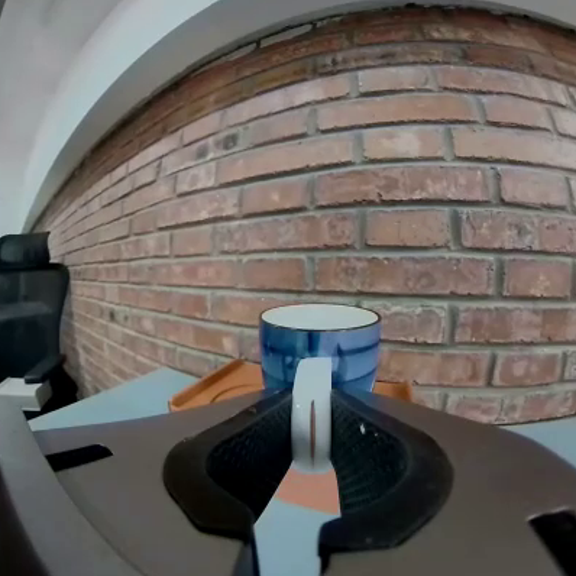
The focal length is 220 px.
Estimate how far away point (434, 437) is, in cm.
6.2
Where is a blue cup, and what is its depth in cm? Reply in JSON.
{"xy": [342, 333], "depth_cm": 11.2}
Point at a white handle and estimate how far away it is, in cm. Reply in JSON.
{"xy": [310, 423], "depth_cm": 9.2}
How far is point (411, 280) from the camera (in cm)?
25.2
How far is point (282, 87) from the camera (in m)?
0.29
